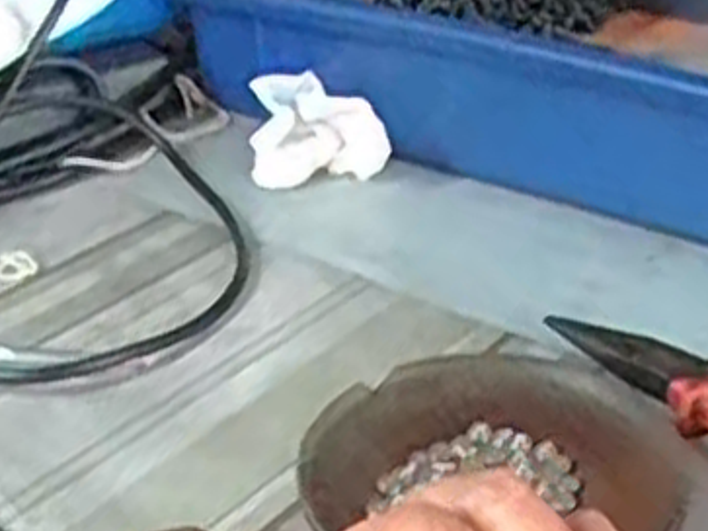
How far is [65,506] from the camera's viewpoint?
1.376 ft

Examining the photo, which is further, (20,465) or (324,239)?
(324,239)

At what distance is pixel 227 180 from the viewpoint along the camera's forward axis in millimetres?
616

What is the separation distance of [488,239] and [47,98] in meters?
0.229

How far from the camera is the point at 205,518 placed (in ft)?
1.342

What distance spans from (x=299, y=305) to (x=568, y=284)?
0.355 ft

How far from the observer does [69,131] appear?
642 millimetres

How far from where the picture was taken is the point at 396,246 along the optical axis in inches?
22.22

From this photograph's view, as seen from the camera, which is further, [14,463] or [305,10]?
[305,10]

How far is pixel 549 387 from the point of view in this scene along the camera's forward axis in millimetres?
439

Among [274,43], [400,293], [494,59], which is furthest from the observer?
[274,43]

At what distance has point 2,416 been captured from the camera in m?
0.459

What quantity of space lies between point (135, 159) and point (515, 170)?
17.8 cm

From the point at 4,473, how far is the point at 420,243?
20.6cm

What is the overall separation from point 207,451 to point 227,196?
18.6 cm

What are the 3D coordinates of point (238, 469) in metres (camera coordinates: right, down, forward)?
(-0.036, 0.065, 0.431)

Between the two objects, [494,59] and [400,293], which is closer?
[400,293]

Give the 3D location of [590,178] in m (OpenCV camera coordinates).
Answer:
(0.103, -0.038, 0.581)

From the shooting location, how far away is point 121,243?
1.869 ft

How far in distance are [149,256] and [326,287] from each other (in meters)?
0.078

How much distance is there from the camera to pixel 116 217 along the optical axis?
590 mm

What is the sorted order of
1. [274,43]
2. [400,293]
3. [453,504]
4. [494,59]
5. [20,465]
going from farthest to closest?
[274,43] → [494,59] → [400,293] → [20,465] → [453,504]

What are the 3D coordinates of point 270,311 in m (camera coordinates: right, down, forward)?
(-0.032, 0.017, 0.518)
